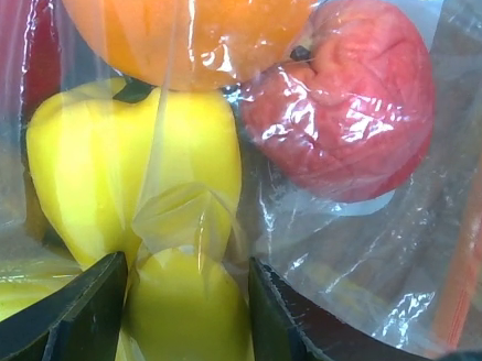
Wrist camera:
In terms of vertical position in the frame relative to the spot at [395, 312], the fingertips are further up.
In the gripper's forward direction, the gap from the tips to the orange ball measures 3.4 centimeters.
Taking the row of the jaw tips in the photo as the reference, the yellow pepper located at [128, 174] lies above it.
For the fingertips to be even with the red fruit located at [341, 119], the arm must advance 3.1 centimeters.
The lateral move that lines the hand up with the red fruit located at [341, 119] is 5.1 centimeters right.
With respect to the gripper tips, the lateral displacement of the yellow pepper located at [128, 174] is 1.6 centimeters left.
